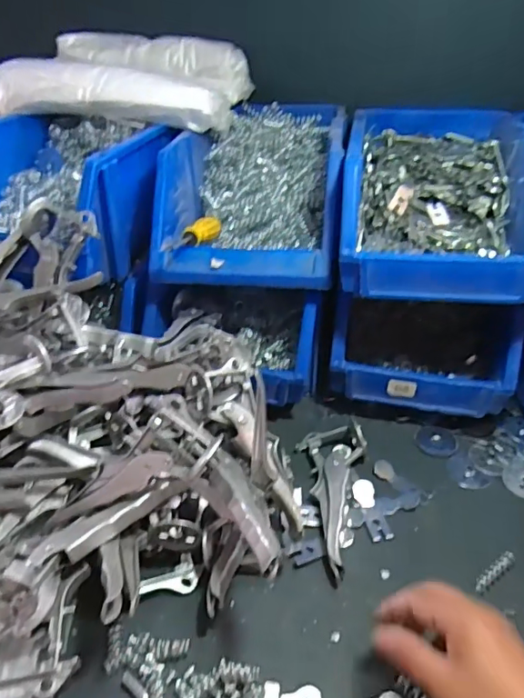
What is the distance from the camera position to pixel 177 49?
0.706 meters

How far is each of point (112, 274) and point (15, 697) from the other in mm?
406

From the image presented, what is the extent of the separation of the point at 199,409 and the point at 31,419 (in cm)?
14.4

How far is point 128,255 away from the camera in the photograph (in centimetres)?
60.6

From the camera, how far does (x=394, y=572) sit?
44.8 centimetres

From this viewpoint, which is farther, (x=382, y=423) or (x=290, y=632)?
(x=382, y=423)

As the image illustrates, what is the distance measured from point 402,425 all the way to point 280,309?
0.198m

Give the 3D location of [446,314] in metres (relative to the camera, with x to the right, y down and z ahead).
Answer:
(0.227, -0.042, 0.631)

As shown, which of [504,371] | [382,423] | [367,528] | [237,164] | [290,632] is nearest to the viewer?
[290,632]

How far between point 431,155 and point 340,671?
0.572 meters

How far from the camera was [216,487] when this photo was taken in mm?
417

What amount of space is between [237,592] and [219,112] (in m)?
0.543

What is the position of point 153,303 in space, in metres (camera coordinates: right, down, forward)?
(-0.124, -0.052, 0.583)

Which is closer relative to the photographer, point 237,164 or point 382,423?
point 382,423

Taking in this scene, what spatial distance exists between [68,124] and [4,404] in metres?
0.423

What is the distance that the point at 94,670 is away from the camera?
381 mm

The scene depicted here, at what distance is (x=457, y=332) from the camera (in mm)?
635

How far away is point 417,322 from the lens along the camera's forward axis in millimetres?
639

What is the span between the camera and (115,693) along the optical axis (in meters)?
0.368

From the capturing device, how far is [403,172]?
2.109 feet

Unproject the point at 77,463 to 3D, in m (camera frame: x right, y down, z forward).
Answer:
(-0.163, 0.102, 0.453)

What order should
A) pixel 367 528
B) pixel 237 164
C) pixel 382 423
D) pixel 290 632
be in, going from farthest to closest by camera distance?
pixel 237 164 → pixel 382 423 → pixel 367 528 → pixel 290 632

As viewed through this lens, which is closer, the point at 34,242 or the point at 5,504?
the point at 5,504
